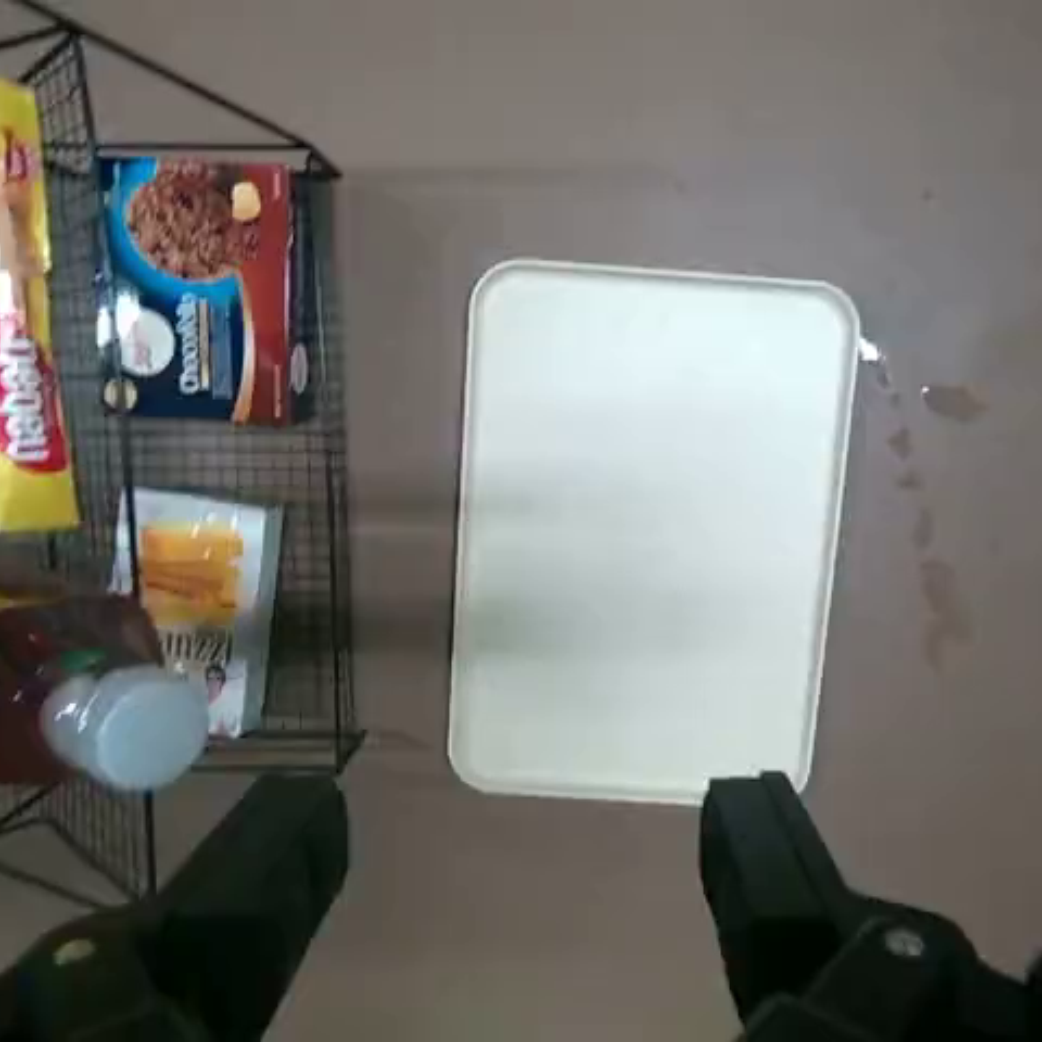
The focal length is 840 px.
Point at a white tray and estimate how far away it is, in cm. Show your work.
Location: (637, 532)
Edge pixels: (636, 801), (676, 273)
Size in the image = √((676 − 636)² + (801 − 273)²) = 530 px
Real size ≈ 38.7 cm
Distance from the camera = focal length × real size / size in the image = 840 × 38.7 / 530 = 61.3 cm
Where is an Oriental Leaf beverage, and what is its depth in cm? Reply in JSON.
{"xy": [40, 697], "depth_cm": 30.0}
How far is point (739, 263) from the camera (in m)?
0.58
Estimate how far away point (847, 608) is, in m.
0.61
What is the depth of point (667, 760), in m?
0.63
